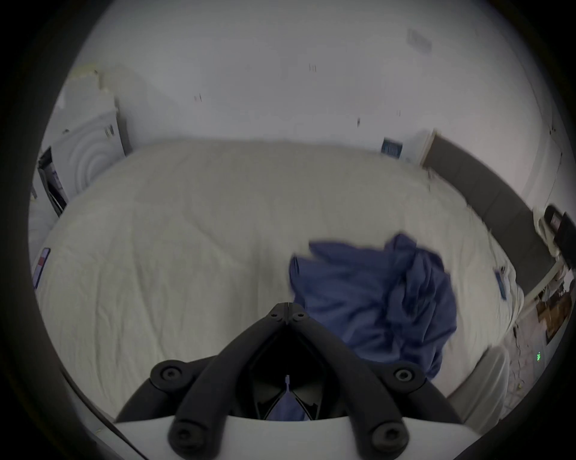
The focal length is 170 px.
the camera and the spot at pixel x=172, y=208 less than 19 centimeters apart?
No
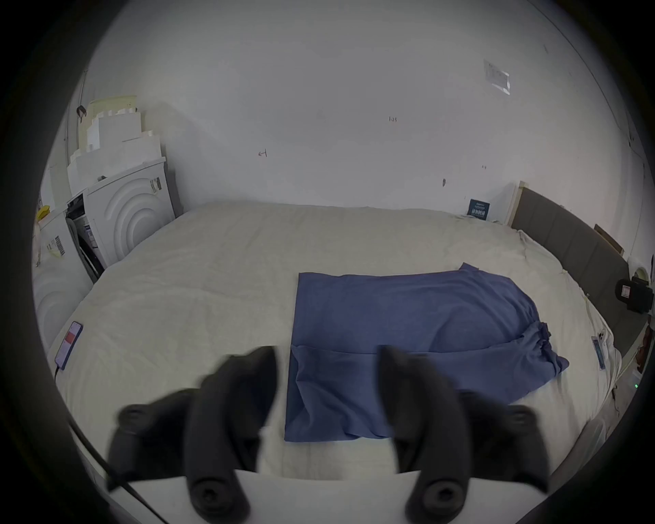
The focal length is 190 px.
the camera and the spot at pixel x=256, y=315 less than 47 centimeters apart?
Yes
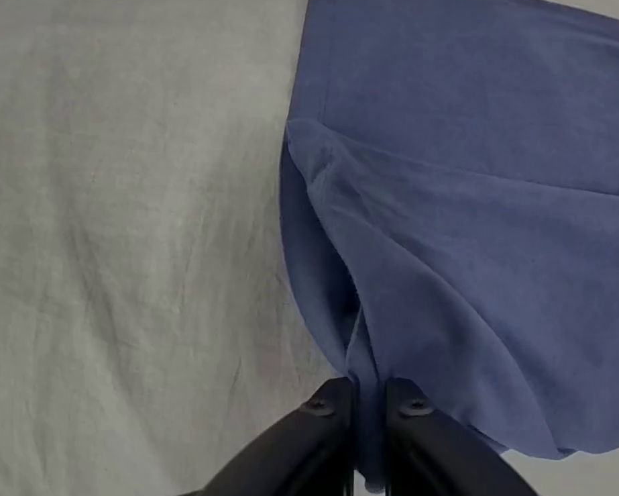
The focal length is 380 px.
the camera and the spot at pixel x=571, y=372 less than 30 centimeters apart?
Yes
